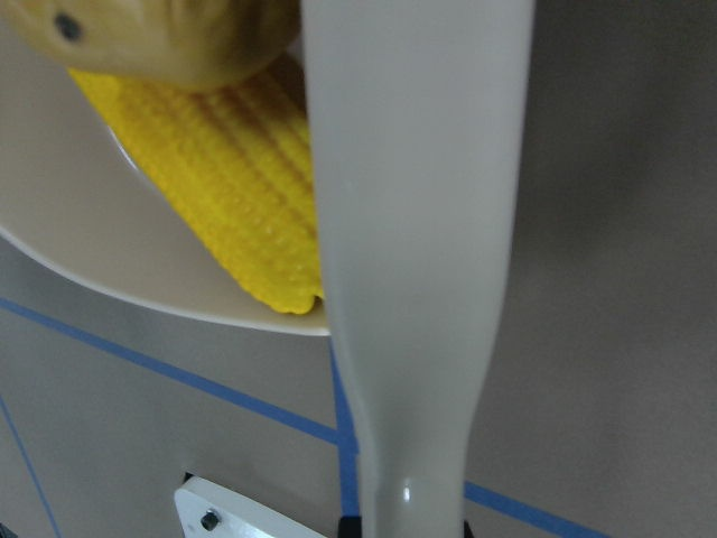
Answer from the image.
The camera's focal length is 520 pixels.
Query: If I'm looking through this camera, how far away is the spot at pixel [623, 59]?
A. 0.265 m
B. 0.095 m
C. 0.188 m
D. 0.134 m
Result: D
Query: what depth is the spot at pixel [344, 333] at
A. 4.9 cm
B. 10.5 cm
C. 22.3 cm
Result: B
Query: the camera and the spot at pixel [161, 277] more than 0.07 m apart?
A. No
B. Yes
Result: B
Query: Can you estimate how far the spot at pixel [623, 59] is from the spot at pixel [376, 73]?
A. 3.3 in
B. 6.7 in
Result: A
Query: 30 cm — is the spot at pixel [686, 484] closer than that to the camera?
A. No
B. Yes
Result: B
